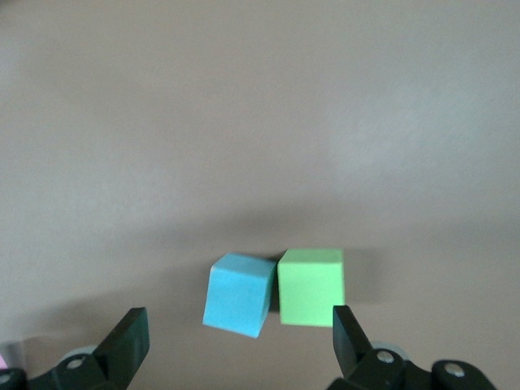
- To center the gripper on the blue block at (x=238, y=292), go left or right?
- left
- What's the approach-axis offset to the blue block at (x=238, y=292) from the fingertips?
- ~14.3 centimetres
